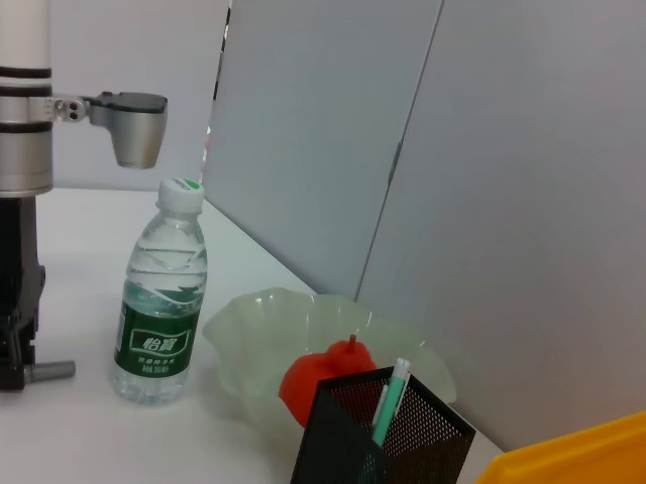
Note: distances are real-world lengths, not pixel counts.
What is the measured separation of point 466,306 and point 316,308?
0.147 meters

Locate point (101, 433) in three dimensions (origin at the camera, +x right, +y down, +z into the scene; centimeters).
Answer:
(-16.4, 13.6, 44.4)

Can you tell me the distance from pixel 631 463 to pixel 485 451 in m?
0.149

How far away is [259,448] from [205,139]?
2.033 ft

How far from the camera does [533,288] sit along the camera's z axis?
1.745 ft

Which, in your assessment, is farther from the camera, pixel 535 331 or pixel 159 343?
pixel 535 331

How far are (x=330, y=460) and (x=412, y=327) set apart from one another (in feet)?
0.977

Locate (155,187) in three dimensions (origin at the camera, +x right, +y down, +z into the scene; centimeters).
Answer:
(-27.3, -8.9, 96.4)

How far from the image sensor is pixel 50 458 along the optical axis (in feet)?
1.347

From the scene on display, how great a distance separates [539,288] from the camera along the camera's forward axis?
527 mm

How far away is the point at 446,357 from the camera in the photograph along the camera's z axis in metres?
0.609

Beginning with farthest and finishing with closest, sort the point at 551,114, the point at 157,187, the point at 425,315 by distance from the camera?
the point at 157,187
the point at 425,315
the point at 551,114

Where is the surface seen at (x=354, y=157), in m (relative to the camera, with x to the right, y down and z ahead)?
(0.029, -0.100, 0.712)

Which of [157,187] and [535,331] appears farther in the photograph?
[157,187]

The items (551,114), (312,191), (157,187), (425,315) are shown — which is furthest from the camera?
(157,187)

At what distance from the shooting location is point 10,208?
39.4 centimetres

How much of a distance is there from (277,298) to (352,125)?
0.240 meters

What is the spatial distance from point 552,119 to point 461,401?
0.276 meters

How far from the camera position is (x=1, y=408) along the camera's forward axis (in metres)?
0.441

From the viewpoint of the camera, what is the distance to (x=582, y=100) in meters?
0.496

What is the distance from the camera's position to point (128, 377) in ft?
1.548

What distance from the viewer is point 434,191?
619 mm
